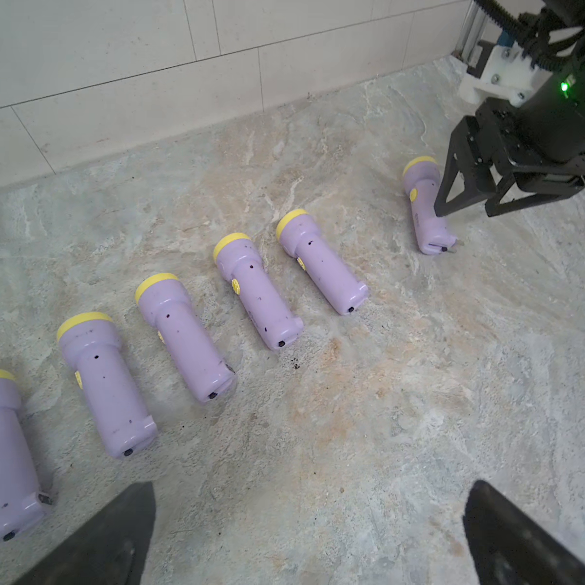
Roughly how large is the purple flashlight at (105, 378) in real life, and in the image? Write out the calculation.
Physical span ~ 12.2 cm
Opposite edges: (77, 315), (138, 450)
Span in the image = sqrt((138 - 77)**2 + (450 - 315)**2) = 148 px
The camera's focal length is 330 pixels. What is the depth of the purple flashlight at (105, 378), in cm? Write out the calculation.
Depth = focal length * physical span / span in the image = 330 * 12.2 / 148 = 27.2 cm
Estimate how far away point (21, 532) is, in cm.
23.6
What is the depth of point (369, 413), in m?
0.30
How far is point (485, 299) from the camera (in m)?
0.36
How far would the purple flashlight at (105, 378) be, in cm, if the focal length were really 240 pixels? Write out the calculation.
Depth = focal length * physical span / span in the image = 240 * 12.2 / 148 = 19.8 cm
